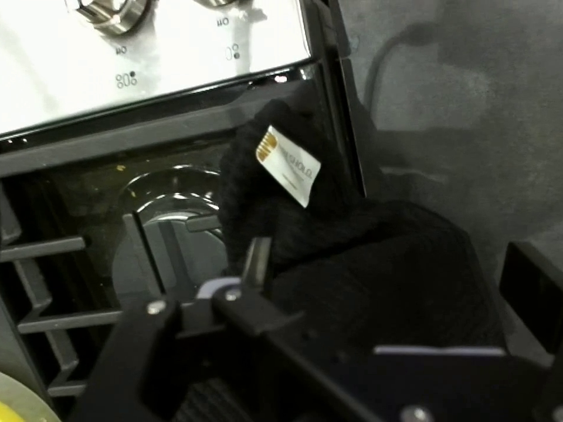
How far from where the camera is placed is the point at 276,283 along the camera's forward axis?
0.729 ft

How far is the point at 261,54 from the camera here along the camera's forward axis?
25.1 centimetres

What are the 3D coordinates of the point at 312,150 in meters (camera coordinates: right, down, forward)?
(0.017, -0.034, 0.240)

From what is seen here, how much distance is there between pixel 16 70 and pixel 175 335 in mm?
279

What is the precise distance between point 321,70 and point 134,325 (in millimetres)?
209

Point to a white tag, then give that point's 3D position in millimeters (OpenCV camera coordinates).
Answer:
(291, 166), at (6, -24, 230)

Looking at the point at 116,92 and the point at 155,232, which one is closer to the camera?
the point at 116,92

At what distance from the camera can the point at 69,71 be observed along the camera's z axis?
290mm

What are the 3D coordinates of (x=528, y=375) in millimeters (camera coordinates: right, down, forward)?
(51, 34, 86)

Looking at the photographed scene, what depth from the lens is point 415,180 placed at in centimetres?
33.9

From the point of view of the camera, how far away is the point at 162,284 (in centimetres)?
31.8

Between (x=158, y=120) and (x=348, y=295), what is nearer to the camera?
(x=348, y=295)

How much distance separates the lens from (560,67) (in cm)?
29.1

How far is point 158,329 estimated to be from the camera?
0.329ft

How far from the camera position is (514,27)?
28.9 centimetres

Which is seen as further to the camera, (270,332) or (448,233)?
(448,233)

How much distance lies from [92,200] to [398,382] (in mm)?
335

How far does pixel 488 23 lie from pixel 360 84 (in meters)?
0.097
